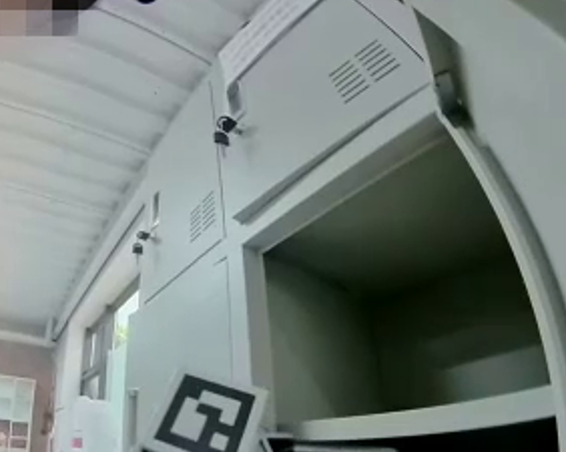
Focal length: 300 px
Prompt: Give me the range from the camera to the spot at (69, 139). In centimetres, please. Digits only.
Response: 181.5

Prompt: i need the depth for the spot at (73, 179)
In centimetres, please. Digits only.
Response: 206.4

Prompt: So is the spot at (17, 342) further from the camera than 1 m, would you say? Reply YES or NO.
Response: YES.

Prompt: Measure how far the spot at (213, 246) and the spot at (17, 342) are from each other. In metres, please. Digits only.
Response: 4.815

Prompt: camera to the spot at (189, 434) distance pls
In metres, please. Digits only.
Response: 0.139

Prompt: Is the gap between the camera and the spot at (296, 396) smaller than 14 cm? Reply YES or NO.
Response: NO.

